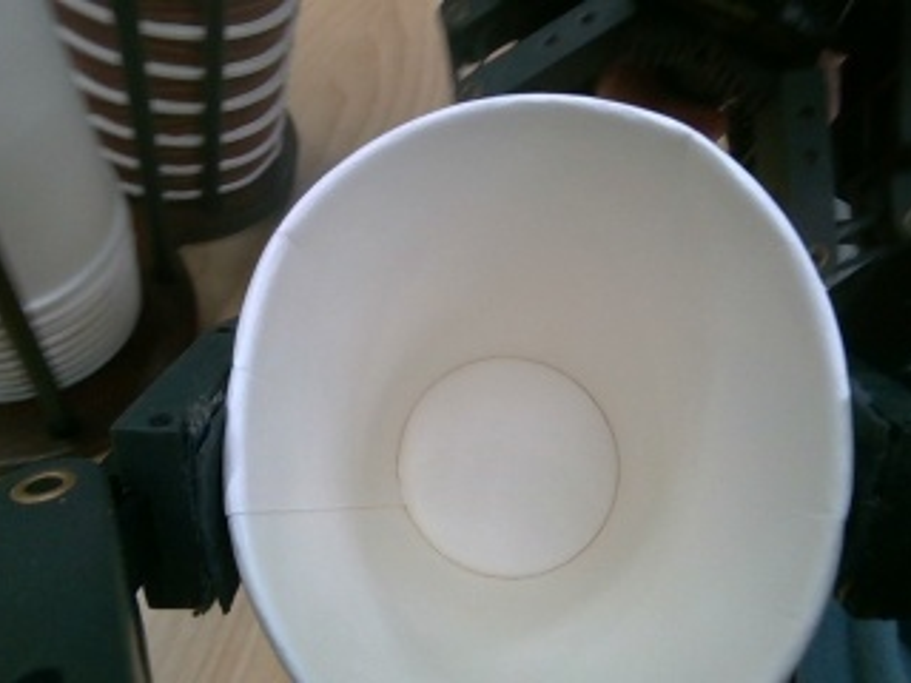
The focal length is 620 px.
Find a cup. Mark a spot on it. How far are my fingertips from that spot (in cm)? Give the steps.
Where the fingertips would meet: at (493, 352), depth ~ 11.2 cm
Cup: at (530, 428), depth ~ 10.6 cm
Ahead = object depth - fingertip depth = 10.6 - 11.2 = -0.6 cm
Right of the fingertips ~ 0.6 cm
Down from the fingertips ~ 1.3 cm
Total distance = sqrt(ahead**2 + right**2 + down**2) = sqrt((-0.6)**2 + 0.6**2 + 1.3**2) = 1.6 cm
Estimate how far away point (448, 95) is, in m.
0.349
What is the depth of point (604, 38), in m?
0.152
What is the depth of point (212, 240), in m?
0.254
